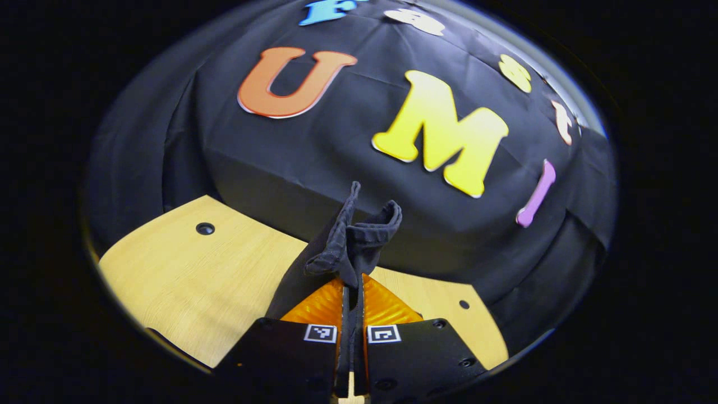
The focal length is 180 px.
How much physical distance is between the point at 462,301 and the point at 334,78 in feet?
2.762

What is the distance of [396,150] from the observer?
379 millimetres

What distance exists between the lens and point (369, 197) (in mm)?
424

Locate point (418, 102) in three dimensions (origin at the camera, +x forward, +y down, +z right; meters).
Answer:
(0.328, -0.268, 0.139)

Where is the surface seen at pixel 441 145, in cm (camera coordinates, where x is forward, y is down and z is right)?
(36.4, -16.3, 19.7)

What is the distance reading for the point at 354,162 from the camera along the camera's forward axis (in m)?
0.394

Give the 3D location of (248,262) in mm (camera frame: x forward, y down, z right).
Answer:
(334, 143, -246)

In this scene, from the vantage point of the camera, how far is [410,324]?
65 mm

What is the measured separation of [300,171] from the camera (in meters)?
0.406

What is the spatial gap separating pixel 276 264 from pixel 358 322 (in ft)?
1.196

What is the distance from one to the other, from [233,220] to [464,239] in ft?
2.271

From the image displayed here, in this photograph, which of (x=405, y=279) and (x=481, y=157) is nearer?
(x=481, y=157)

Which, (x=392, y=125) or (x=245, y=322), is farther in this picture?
(x=392, y=125)

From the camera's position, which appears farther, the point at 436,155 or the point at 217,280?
the point at 436,155

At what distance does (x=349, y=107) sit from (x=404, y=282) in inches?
21.94

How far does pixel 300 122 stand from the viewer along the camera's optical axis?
0.362m

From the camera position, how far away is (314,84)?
323mm

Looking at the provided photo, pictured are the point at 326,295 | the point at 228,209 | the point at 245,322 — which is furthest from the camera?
the point at 228,209

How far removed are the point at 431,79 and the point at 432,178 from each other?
11.25 inches

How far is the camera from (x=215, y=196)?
18.51 inches

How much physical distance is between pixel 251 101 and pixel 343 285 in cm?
52.0

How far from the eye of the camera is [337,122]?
0.361 m

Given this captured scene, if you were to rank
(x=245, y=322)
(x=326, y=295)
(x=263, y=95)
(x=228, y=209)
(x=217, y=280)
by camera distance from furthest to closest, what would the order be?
1. (x=228, y=209)
2. (x=263, y=95)
3. (x=217, y=280)
4. (x=245, y=322)
5. (x=326, y=295)
